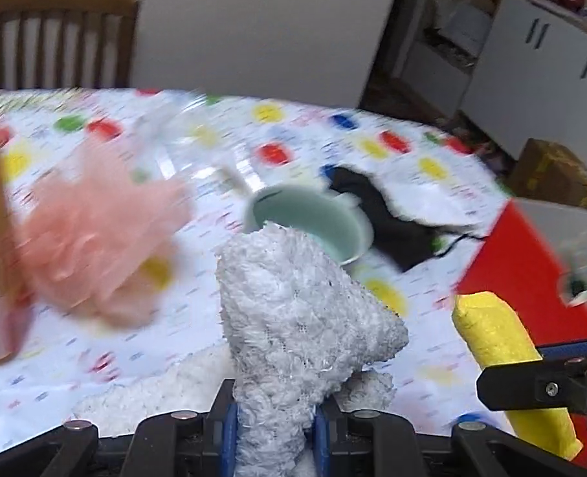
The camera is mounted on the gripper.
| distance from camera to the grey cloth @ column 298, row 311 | 123 mm. |
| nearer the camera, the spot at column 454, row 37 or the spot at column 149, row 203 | The spot at column 149, row 203. |
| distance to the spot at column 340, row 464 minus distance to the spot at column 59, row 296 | -210 mm. |
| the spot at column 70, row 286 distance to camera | 297 mm. |
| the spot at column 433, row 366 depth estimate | 362 mm. |
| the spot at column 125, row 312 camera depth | 309 mm. |
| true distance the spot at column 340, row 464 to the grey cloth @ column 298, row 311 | 42 mm. |
